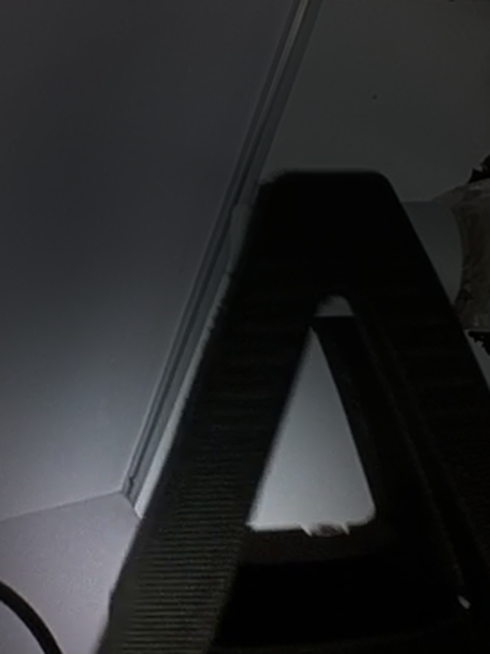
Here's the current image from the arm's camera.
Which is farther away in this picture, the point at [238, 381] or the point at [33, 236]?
point at [33, 236]
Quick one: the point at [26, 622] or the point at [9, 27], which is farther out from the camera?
point at [26, 622]
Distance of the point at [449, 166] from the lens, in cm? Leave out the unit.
48.7
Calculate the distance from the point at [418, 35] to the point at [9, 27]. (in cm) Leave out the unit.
34.9
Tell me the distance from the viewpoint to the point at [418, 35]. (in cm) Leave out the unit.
48.7
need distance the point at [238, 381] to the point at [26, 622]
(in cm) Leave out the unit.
72.4
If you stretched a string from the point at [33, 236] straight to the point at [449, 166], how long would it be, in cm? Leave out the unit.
38.6
